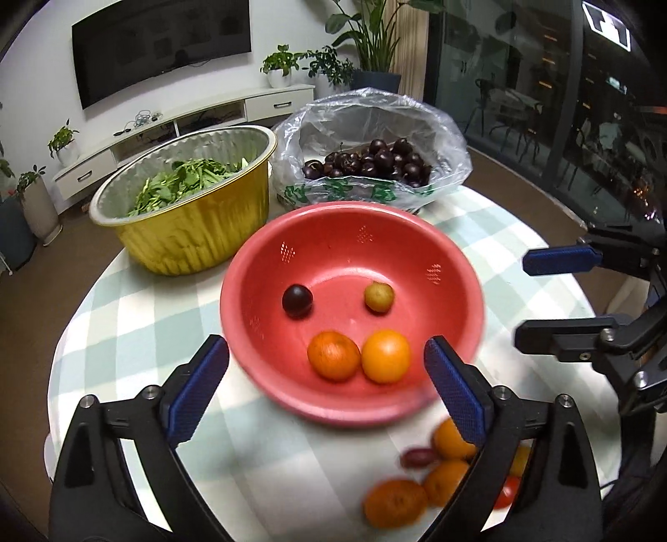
camera range to the spot at (125, 146) = 51.4 inches
depth of the spot at (178, 186) = 11.3 inches
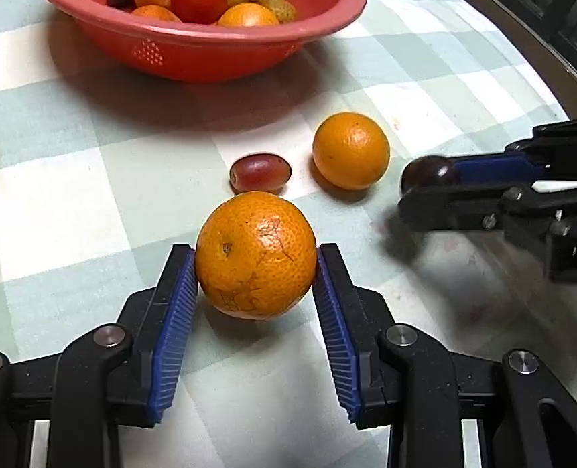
camera range to the spot at (254, 246) = 4.4 inches
depth of the spot at (243, 272) = 4.3 inches
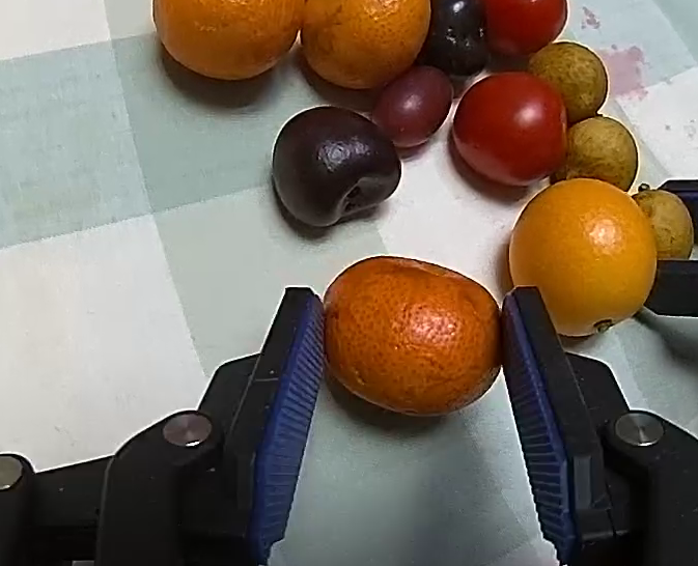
camera range to the spot at (278, 100) = 6.6 inches
depth of the spot at (518, 540) = 5.7 inches
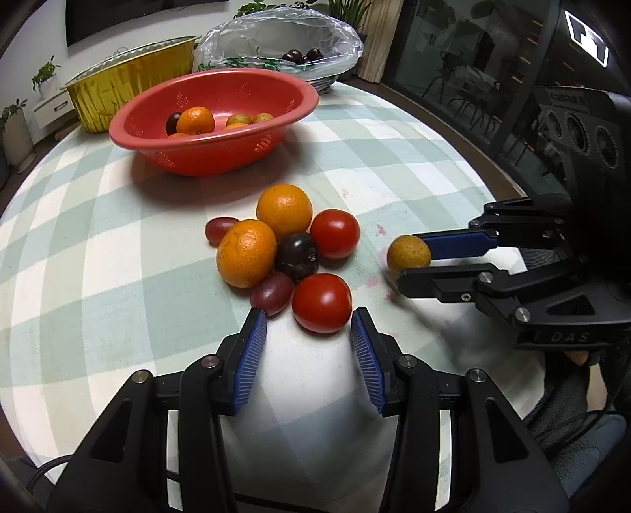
camera range to the spot at (352, 208) = 7.5 inches
depth of the spot at (317, 309) = 4.6 inches
